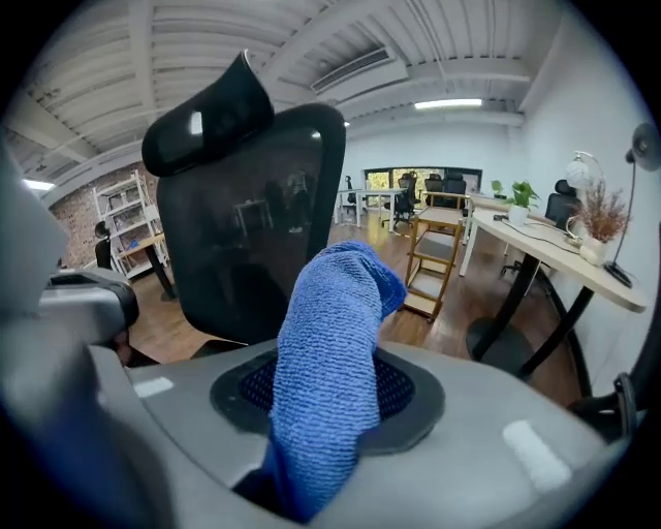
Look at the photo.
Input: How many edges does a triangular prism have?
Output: Nine
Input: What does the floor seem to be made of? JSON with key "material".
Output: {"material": "wood"}
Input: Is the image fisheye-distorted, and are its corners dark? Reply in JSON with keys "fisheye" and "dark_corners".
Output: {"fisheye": true, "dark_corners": true}
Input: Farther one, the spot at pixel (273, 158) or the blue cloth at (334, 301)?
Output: spot at pixel (273, 158)
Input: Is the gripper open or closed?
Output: Hard to tell from this view
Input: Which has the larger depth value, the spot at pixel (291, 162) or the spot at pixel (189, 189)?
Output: spot at pixel (189, 189)
